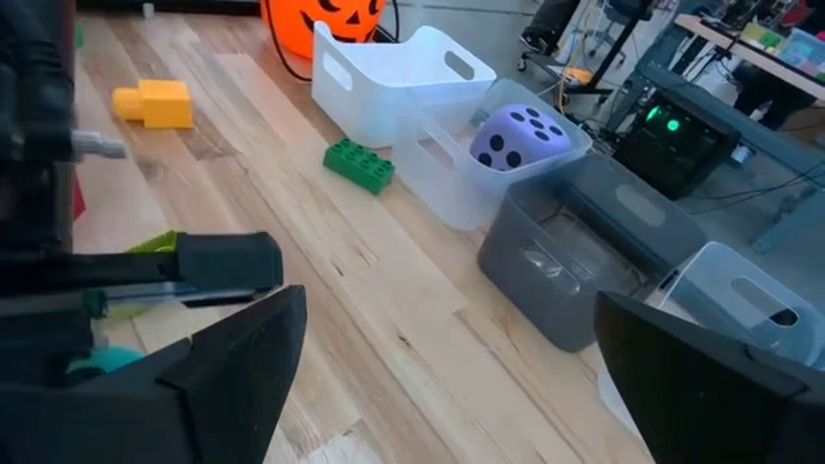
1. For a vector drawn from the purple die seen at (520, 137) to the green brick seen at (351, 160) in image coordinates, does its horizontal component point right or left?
Left.
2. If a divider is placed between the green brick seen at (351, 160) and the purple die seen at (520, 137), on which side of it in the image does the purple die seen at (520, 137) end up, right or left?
Right.
